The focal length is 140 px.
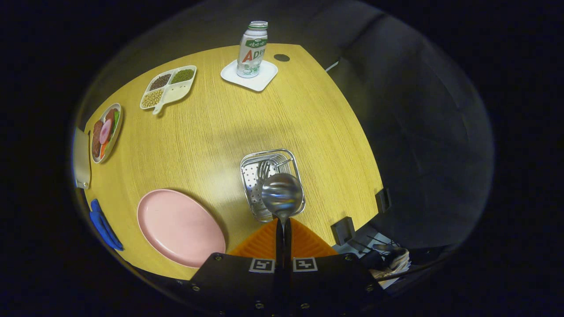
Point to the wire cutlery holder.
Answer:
(294, 164)

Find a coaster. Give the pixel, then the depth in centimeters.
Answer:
[264,77], 33.0 centimeters

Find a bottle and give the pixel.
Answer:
[252,49]

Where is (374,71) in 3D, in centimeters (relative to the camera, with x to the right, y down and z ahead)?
(38.9, -46.7, 40.5)

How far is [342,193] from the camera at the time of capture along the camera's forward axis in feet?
1.085

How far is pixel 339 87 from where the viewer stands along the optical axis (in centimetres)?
64.4

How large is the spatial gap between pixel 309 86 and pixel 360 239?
65.05 inches

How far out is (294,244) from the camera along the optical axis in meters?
0.093

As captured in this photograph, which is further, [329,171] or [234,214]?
[329,171]

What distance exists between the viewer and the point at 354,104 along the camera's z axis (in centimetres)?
62.5

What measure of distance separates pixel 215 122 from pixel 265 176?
0.175 metres

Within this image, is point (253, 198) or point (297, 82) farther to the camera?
point (297, 82)

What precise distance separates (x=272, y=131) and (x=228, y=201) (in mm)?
191

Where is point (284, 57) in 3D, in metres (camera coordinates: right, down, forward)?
(-0.001, -0.439, 0.382)

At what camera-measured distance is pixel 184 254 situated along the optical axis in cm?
18.6

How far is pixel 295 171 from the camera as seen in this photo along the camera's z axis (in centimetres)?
30.1

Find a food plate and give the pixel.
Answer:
[105, 132]

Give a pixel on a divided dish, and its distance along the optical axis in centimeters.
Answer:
(180, 90), 24.6 centimeters

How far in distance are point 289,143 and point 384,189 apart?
0.338m

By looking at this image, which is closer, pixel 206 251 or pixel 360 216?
pixel 206 251

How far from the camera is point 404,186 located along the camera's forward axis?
0.564 m

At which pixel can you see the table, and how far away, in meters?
(220, 127), 0.278 meters

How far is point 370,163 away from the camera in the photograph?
0.381 m
